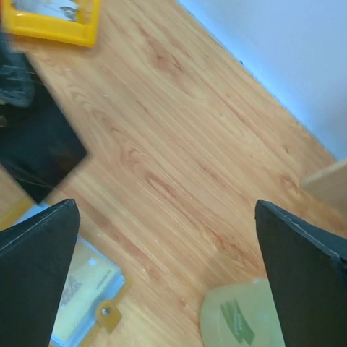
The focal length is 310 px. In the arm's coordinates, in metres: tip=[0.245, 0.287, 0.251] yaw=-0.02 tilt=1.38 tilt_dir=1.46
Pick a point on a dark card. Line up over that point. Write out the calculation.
Dark card: at (21, 141)
Where the gripper would land: (74, 279)
Offset right in the image: about -0.069 m
Offset up in the image: about 0.047 m
Image right, in the arm's axes = (cos(yaw), sin(yaw)) = (cos(-0.02), sin(-0.02)) = (1.000, -0.020)
Image up, in the arm's axes = (-sin(yaw), cos(yaw)) = (0.020, 1.000)
Move = offset right * image right + offset up * image up = -0.069 * (1.000, -0.020) + 0.047 * (0.020, 1.000) = (-0.068, 0.048) m
Target = tip + move = (0.245, 0.287) + (-0.068, 0.048) = (0.177, 0.335) m
Distance to move = sqrt((-0.068)^2 + 0.048^2) = 0.083 m
Already lined up (within 0.02 m)? 0.083 >= 0.02, so no
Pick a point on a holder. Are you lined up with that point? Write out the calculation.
Holder: at (107, 315)
Where the gripper would land: (74, 279)
Offset right in the image: about 0.038 m
Offset up in the image: about -0.035 m
Image right, in the arm's axes = (cos(yaw), sin(yaw)) = (cos(-0.02), sin(-0.02)) = (1.000, -0.020)
Image up, in the arm's axes = (-sin(yaw), cos(yaw)) = (0.020, 1.000)
Move = offset right * image right + offset up * image up = 0.038 * (1.000, -0.020) + (-0.035) * (0.020, 1.000) = (0.037, -0.036) m
Target = tip + move = (0.245, 0.287) + (0.037, -0.036) = (0.282, 0.251) m
Distance to move = sqrt(0.037^2 + (-0.036)^2) = 0.052 m
Lined up (within 0.02 m)? 0.052 >= 0.02, so no
